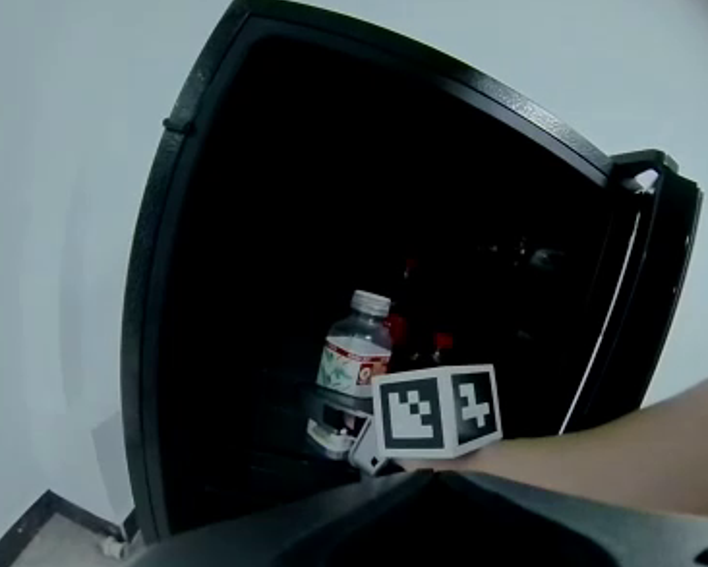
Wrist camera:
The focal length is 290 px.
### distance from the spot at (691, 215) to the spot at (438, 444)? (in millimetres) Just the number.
273

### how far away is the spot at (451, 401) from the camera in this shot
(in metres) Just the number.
0.179

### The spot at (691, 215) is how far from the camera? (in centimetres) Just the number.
13.5

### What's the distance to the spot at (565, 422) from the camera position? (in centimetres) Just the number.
19.3

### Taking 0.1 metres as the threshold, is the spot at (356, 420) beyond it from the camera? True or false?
true

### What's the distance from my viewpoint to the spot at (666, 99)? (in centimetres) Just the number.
41.1

